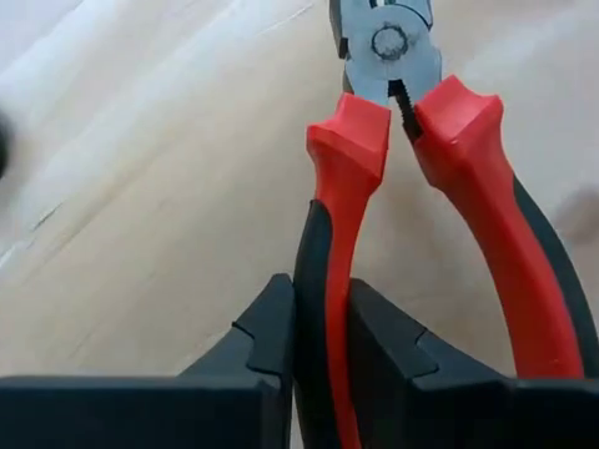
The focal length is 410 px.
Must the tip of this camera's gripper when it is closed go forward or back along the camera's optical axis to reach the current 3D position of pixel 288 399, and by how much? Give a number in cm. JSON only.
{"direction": "back", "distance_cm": 3.5}

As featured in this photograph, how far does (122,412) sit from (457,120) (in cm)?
9.1

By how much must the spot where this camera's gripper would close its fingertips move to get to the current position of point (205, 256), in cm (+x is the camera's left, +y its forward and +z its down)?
(4.0, 4.1, -0.8)

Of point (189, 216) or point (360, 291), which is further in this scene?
point (189, 216)

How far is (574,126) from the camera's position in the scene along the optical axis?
15.2cm

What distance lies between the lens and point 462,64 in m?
0.16

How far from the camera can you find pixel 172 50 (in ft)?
0.54

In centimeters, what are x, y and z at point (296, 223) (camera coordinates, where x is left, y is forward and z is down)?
(0.1, 15.1, 0.0)

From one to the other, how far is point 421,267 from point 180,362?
0.306ft

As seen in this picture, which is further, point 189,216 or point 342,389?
point 189,216

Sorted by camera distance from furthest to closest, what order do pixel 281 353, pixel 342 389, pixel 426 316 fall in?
pixel 426 316 > pixel 342 389 > pixel 281 353

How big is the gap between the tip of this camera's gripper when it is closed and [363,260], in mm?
43

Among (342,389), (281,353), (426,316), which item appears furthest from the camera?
(426,316)

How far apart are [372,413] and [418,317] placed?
0.241 ft

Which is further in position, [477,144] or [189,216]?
[189,216]

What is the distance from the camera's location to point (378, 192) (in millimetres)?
150

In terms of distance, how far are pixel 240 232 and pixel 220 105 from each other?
0.05 meters

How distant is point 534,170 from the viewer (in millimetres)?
150

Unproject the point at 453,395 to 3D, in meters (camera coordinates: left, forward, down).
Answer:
(-0.018, 0.047, 0.020)

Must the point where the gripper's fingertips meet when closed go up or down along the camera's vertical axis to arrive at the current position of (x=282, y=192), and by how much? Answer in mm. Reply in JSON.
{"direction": "up", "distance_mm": 32}

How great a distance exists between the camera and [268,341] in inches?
2.75

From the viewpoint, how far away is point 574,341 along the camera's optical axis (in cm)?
9.3

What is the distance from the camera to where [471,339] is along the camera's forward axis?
0.14 metres

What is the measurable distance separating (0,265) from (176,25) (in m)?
0.12

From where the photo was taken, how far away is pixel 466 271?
5.71 inches

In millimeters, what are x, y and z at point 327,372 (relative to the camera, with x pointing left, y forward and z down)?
(-6, 87, 32)

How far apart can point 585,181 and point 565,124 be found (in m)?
0.02
